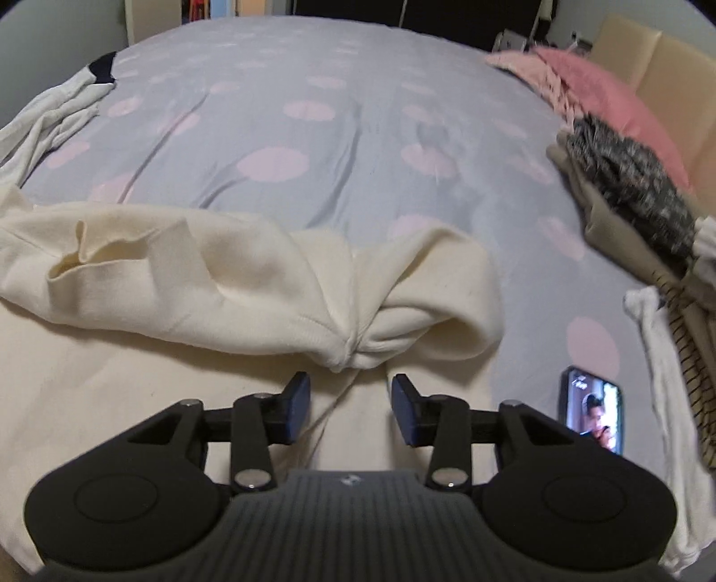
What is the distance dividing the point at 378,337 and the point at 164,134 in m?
0.370

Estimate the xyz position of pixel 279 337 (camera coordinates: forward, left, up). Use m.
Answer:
(0.152, 0.034, -0.017)

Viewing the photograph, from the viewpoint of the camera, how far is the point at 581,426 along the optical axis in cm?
18.7

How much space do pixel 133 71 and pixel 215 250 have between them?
742 mm

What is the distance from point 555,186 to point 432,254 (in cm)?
36.5

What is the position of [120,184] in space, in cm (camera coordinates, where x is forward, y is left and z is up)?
(26.7, 23.7, 12.0)

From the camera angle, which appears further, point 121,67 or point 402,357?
point 121,67

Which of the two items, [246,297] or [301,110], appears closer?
[246,297]

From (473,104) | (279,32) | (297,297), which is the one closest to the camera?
(297,297)

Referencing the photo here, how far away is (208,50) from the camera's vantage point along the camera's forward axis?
59.3 cm

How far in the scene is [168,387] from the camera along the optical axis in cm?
17.4

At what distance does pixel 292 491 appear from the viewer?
0.053 meters

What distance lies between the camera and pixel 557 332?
0.241 metres

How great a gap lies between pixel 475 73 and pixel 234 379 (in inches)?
37.82

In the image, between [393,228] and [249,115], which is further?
[249,115]

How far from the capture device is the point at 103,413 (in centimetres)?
15.4

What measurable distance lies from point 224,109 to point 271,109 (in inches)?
2.67

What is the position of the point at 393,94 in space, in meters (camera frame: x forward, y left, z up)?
(0.484, -0.071, 0.352)

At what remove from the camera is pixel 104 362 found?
6.75 inches

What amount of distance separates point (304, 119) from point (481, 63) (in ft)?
2.933

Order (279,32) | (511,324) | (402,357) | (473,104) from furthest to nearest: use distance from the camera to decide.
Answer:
(279,32) → (473,104) → (511,324) → (402,357)

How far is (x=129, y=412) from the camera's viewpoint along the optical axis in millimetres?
159

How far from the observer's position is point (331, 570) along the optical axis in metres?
0.035
